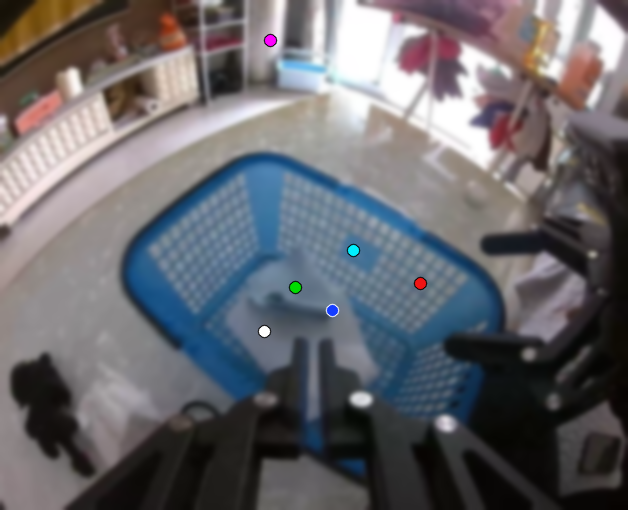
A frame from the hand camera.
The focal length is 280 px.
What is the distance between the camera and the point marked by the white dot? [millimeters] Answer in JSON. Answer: {"answer_mm": 223}
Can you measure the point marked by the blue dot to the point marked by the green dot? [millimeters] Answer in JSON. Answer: {"answer_mm": 39}
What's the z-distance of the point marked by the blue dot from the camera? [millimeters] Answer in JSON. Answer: {"answer_mm": 231}
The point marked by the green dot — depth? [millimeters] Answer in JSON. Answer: {"answer_mm": 240}
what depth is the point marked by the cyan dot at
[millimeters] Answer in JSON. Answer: {"answer_mm": 258}
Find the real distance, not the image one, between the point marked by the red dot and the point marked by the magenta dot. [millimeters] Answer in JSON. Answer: {"answer_mm": 1880}
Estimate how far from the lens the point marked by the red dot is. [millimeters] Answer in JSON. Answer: {"answer_mm": 231}
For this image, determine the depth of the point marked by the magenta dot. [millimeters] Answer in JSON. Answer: {"answer_mm": 1376}
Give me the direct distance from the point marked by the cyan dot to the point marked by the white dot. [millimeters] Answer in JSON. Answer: {"answer_mm": 111}
